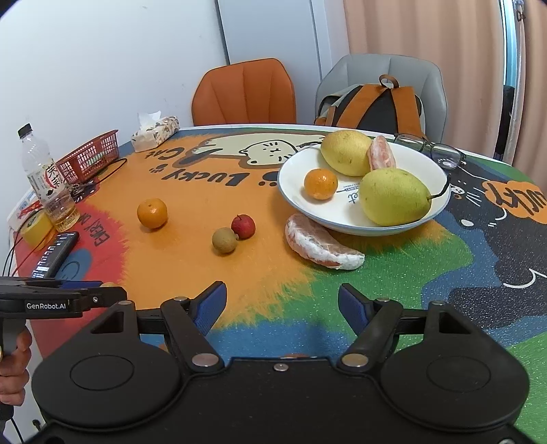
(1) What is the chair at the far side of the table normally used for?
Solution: It is used for sitting on.
(2) Please tell me the depth of the backpack near [376, 102] as seen from the camera. In cm, please. Answer in a sentence.
Solution: It's about 66.7 centimeters away.
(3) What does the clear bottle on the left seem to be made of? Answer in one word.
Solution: Plastic
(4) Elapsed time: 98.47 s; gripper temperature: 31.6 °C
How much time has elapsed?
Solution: 98.47 s
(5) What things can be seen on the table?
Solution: Fruit, a plate, a bottle, a basket, tissues, glasses
(6) how far away is the peeled pomelo segment near [381, 153] from the camera in this shot
In cm, please. Answer in a sentence.
Solution: It's about 27.6 centimeters away.
(7) Is the orange chair near [244, 92] in excess of 60 centimeters from the lens?
Solution: yes
